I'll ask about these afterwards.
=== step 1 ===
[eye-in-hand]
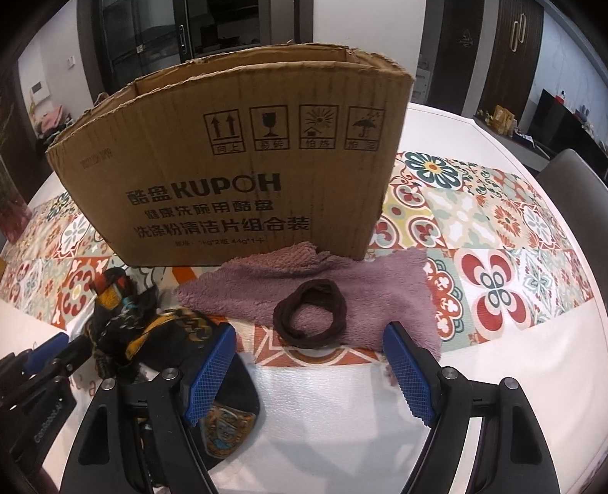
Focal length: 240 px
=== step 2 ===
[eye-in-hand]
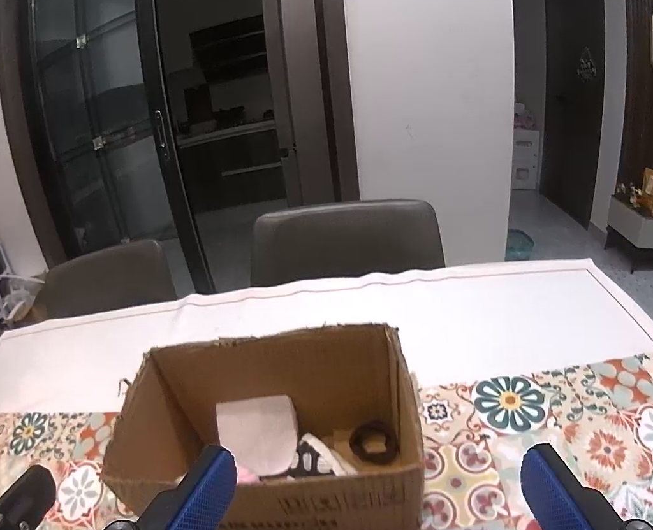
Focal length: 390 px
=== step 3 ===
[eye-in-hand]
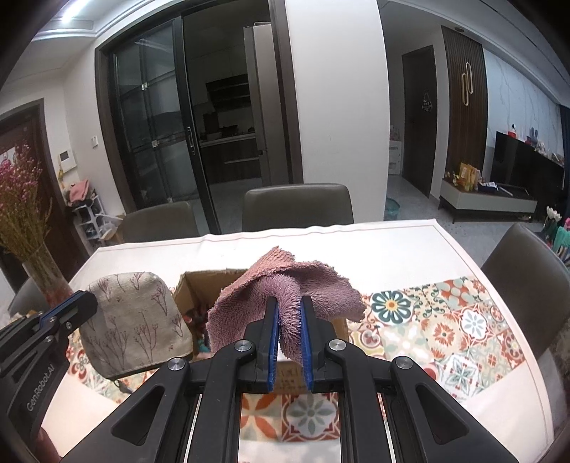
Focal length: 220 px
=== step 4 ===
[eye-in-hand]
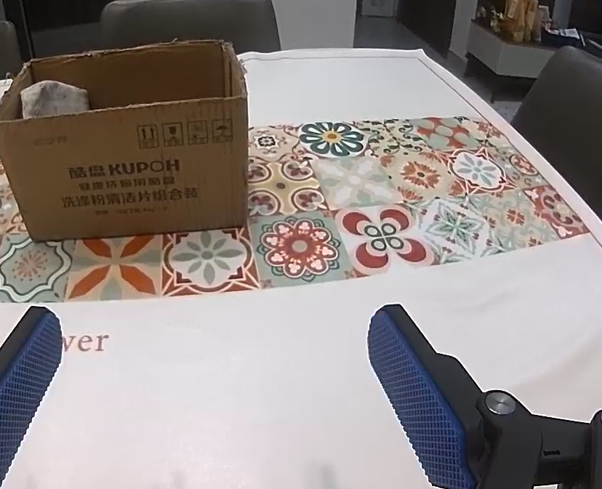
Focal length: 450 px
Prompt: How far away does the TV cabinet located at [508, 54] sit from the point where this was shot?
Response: 87.6 inches

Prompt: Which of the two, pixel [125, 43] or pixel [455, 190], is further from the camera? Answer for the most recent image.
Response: pixel [125, 43]

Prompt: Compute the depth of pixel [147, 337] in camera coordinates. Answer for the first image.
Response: 4.7 inches

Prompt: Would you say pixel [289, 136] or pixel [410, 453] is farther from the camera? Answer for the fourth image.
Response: pixel [289, 136]

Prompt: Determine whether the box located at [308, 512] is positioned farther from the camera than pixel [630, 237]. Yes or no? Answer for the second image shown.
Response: no

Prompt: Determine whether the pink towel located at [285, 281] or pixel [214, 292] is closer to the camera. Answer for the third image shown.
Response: the pink towel located at [285, 281]

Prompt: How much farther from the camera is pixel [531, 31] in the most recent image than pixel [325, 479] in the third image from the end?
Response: 79.6 inches

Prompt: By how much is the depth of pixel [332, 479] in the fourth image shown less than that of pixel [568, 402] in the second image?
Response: 3.9 inches

